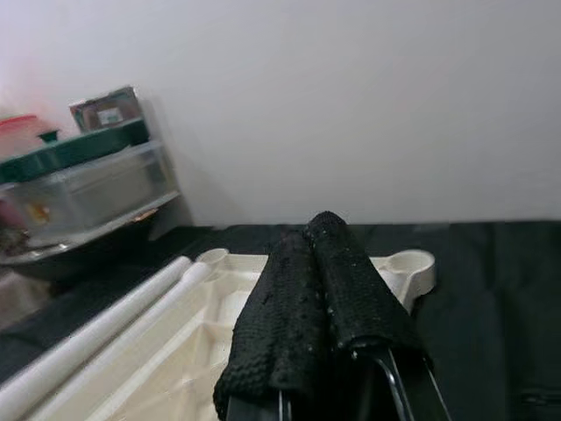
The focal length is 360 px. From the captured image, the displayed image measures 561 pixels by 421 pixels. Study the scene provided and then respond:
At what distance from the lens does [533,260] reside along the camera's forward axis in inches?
16.62

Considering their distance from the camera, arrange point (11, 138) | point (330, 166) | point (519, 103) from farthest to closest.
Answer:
1. point (11, 138)
2. point (330, 166)
3. point (519, 103)

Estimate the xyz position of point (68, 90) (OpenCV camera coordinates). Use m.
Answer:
(-0.515, -0.286, 0.852)

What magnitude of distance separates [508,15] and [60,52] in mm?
882

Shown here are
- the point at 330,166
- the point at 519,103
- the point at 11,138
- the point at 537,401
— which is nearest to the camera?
the point at 537,401

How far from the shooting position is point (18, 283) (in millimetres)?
869

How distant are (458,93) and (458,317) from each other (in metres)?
0.321

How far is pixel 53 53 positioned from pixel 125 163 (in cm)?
33.0

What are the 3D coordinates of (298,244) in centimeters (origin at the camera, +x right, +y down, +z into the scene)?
(0.4, 0.8, 8.4)

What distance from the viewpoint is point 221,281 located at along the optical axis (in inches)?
21.75

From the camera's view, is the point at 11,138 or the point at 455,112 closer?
the point at 455,112

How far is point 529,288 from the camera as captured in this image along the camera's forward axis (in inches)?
14.78

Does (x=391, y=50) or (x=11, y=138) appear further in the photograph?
(x=11, y=138)

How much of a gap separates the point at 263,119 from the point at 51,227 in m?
0.488

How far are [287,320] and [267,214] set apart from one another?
0.689 metres

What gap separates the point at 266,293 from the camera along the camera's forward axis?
0.221 ft

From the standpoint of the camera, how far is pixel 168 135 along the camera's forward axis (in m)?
0.777

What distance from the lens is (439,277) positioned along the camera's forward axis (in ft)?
1.427

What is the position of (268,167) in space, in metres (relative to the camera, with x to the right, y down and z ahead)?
(-0.028, -0.082, 0.703)

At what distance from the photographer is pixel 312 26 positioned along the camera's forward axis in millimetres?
555

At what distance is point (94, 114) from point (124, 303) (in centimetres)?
54.0

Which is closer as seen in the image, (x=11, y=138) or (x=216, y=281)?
(x=216, y=281)

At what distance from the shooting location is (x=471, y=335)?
33.4 cm
